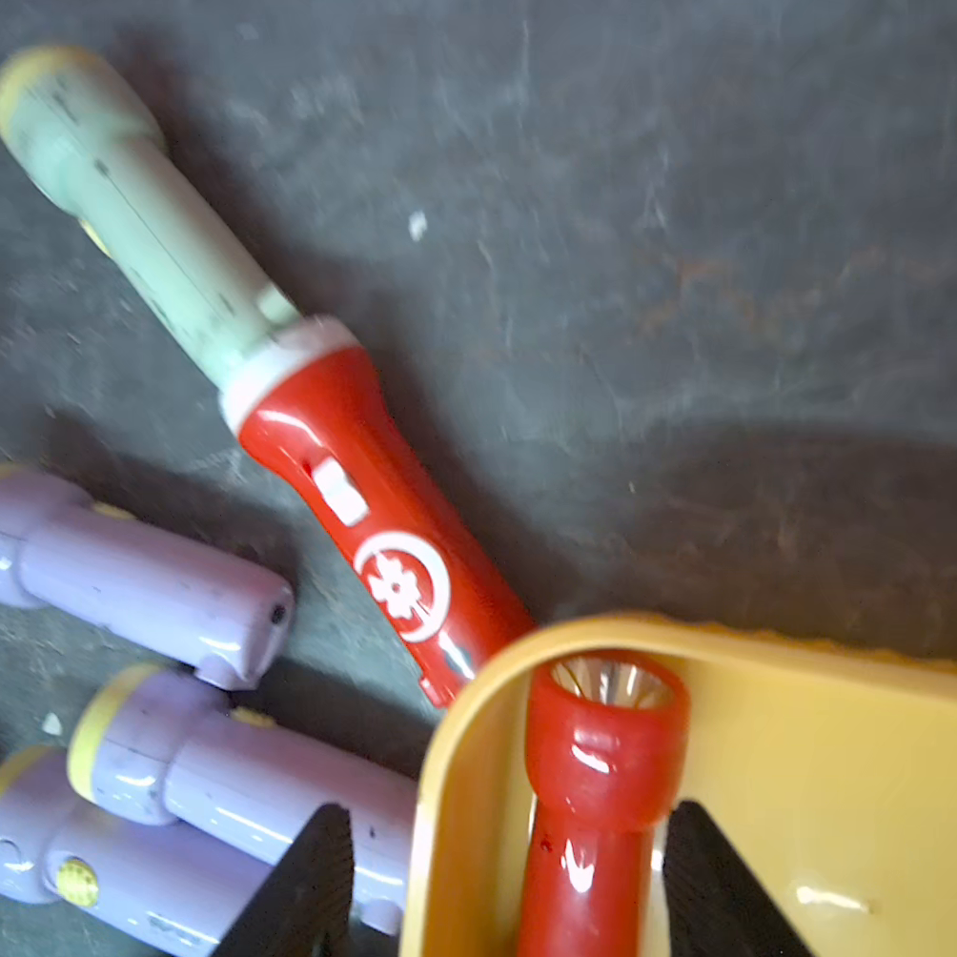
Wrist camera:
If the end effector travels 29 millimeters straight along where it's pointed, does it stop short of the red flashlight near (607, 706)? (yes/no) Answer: yes
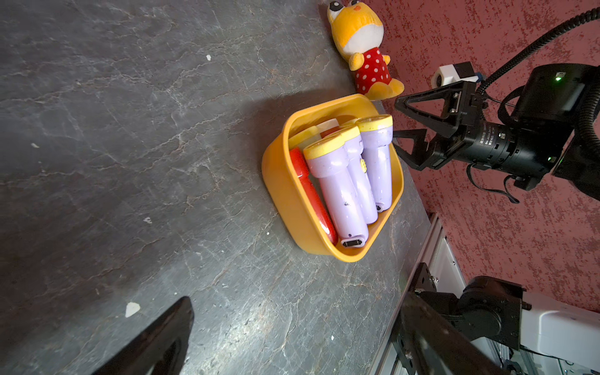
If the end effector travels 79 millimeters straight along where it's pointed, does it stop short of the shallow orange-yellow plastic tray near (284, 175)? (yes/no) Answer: yes
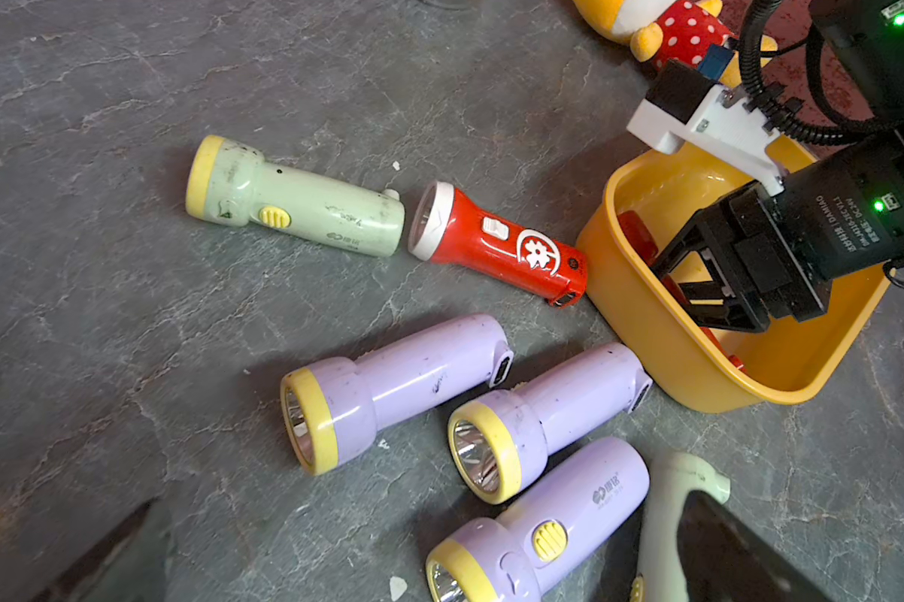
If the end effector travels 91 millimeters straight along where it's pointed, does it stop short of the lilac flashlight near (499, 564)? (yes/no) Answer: no
